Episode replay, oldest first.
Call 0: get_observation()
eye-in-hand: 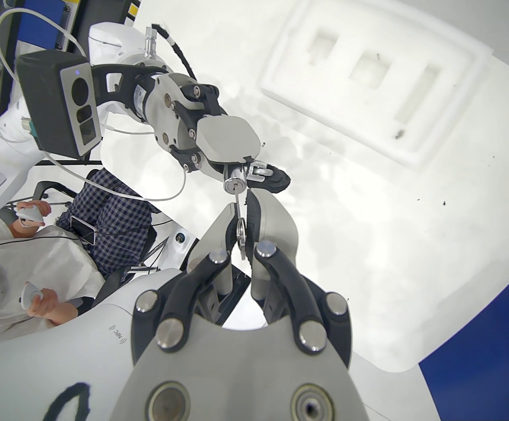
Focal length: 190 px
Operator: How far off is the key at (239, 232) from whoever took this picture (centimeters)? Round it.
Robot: 11
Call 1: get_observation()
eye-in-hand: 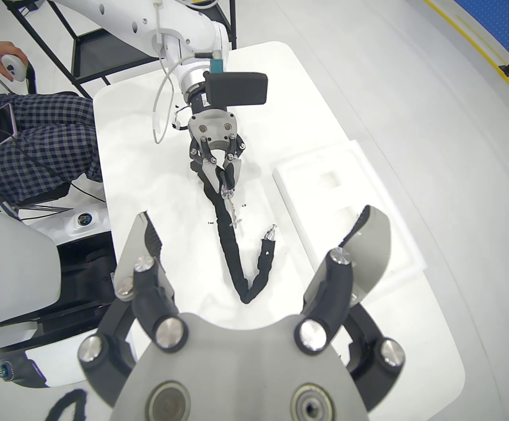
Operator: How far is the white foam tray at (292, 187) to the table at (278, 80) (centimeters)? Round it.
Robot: 33
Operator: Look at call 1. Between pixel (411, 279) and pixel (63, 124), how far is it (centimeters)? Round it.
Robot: 104
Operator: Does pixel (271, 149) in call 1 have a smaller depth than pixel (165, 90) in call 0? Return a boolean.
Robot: false
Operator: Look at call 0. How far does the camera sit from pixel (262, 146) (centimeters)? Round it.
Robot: 41
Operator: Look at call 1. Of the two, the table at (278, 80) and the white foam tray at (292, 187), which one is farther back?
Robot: table
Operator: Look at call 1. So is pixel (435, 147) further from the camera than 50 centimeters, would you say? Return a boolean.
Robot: true
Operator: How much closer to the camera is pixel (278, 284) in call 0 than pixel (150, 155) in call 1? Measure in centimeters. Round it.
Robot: 38
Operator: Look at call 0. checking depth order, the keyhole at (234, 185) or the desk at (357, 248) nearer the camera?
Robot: keyhole
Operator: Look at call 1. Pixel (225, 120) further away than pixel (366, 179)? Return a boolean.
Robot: false
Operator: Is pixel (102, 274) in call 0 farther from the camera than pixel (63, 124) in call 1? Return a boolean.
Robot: true
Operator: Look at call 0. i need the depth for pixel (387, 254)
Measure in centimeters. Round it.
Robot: 36
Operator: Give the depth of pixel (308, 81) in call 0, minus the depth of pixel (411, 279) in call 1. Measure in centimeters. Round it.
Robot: -6
